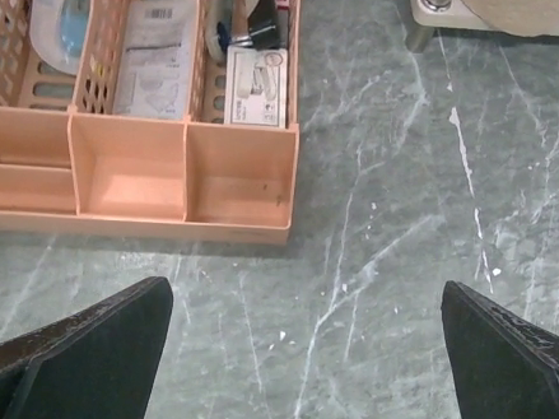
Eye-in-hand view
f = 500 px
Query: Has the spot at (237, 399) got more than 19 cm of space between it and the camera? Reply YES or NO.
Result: YES
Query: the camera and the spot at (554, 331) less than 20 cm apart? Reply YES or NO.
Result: NO
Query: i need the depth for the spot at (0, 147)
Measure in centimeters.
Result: About 41.3 cm.
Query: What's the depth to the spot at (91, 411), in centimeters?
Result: Maybe 10.2 cm.
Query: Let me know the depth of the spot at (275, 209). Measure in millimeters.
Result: About 446 mm.
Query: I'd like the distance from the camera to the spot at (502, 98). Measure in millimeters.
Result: Its depth is about 515 mm.
